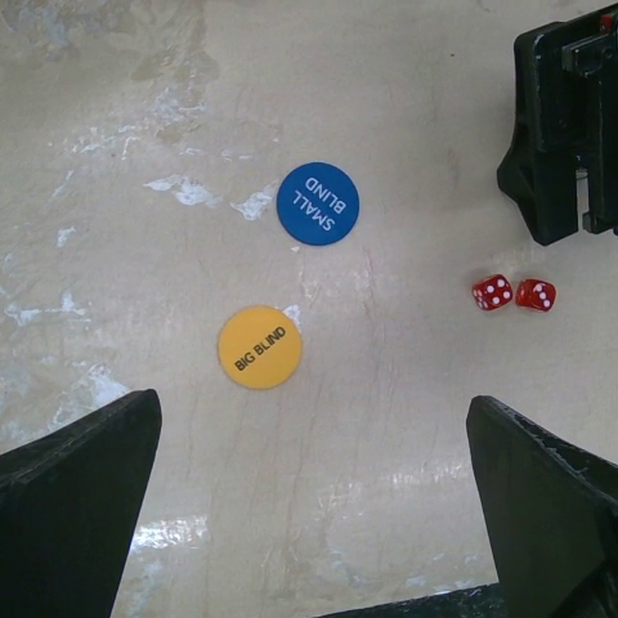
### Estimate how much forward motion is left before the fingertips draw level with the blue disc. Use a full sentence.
The approach-axis offset between the TCP and the blue disc is 18.8 cm.

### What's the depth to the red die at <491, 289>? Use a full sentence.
The depth of the red die at <491, 289> is 33.0 cm.

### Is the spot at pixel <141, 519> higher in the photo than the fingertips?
No.

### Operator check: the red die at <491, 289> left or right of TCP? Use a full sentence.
Horizontally, the red die at <491, 289> is offset from the gripper to the right.

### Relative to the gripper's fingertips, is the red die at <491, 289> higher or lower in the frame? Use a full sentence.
In the frame, the red die at <491, 289> appears higher than the gripper's fingertips.

